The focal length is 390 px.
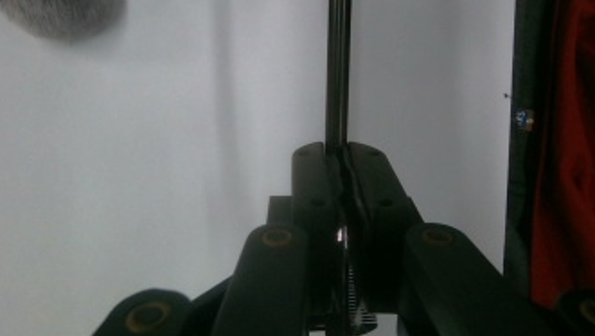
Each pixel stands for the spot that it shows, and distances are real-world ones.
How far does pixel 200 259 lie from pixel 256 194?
32 mm

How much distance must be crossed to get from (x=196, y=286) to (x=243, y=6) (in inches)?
4.33

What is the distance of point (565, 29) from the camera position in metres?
0.215

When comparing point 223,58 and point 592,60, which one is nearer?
point 223,58

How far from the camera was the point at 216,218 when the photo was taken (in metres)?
0.151

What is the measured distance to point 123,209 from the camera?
14.7cm

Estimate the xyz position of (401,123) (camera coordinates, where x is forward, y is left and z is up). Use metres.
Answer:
(0.157, -0.042, 0.018)

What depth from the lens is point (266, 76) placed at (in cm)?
15.1

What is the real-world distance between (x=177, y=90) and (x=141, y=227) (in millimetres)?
54

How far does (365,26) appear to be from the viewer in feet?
0.507

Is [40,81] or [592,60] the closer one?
[40,81]

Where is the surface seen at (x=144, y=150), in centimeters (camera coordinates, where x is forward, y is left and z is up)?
(14.8, 5.8, 0.7)

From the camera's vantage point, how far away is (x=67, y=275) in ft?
0.479

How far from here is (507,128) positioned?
0.160 meters

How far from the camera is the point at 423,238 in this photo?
2.81 inches

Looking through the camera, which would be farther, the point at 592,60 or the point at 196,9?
the point at 592,60

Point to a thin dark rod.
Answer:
(337, 44)

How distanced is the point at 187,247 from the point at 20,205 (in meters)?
0.063
